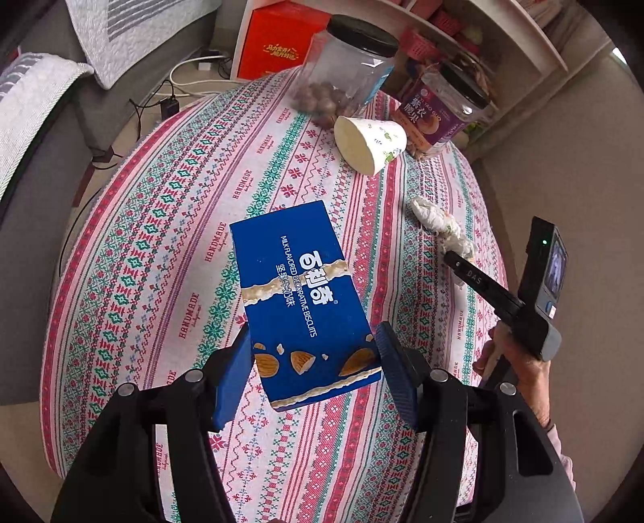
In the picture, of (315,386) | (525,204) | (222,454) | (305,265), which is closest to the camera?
(315,386)

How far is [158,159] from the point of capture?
0.714 feet

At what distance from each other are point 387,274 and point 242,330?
200 mm

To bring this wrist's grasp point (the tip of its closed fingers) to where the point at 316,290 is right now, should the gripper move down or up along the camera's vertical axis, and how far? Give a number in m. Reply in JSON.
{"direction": "up", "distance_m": 0.023}

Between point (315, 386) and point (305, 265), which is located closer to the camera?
point (315, 386)

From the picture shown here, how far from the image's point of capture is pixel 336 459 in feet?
0.603

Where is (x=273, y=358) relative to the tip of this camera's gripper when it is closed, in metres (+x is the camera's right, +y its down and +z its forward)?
(-0.019, 0.006, -0.026)

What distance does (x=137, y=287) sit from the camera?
0.176m

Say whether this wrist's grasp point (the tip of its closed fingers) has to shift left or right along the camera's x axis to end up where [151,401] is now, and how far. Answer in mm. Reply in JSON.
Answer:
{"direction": "left", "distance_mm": 58}

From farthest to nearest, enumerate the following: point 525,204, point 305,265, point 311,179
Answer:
1. point 525,204
2. point 311,179
3. point 305,265

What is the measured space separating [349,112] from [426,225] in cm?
19.4

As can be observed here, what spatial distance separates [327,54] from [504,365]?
1.252ft

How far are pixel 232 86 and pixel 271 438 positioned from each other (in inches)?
36.85

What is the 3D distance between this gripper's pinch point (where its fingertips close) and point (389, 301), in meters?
0.152

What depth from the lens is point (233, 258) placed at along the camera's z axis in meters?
0.215

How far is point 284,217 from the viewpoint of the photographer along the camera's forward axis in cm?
13.4

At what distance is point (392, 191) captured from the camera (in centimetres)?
31.5

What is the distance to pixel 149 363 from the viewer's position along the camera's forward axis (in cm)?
16.1

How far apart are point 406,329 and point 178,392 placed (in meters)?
0.243

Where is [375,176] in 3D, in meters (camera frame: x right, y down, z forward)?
(0.080, -0.122, 0.315)

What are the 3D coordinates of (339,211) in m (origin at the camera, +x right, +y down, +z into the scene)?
(0.026, -0.061, 0.272)

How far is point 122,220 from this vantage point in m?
0.184

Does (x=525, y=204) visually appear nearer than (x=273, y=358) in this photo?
No

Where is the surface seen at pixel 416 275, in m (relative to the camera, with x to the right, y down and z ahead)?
(0.121, 0.012, 0.285)

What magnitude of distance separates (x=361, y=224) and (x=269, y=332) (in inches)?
7.94

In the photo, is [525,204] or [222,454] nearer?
[222,454]

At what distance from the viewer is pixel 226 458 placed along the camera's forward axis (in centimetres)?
15.4
